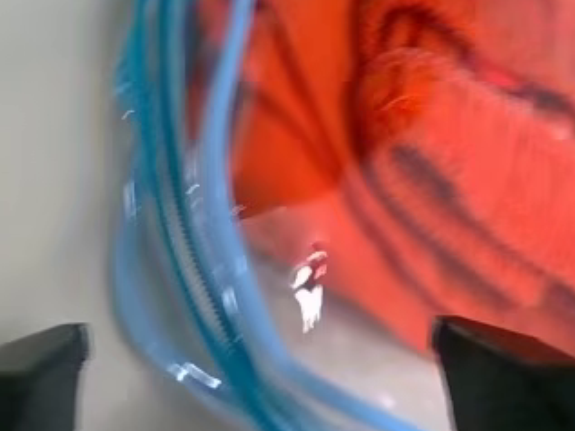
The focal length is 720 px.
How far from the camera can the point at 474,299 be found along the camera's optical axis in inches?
5.63

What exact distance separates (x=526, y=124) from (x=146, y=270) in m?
0.082

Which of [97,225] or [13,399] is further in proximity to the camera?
[97,225]

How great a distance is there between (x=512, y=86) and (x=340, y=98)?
0.137ft

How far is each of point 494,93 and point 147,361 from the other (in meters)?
0.086

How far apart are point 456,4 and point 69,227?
0.089m

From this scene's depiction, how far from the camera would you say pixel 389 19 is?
142mm

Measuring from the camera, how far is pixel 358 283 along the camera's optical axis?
0.135 metres

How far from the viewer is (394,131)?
0.445 ft

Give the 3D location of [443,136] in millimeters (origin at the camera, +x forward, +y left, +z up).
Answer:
(139, -29, 15)

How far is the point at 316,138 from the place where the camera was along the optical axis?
0.132 metres

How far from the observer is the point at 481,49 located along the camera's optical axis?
0.497ft

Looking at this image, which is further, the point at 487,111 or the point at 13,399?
the point at 487,111

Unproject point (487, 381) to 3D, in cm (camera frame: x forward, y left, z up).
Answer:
(8.6, -2.4, -2.0)

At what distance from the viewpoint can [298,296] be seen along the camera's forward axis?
132 millimetres

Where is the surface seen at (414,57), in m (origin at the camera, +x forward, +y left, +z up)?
(0.141, -0.024, 0.030)

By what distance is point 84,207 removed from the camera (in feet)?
0.434

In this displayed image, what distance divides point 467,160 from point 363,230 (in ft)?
0.082

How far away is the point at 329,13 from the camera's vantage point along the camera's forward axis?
0.136m
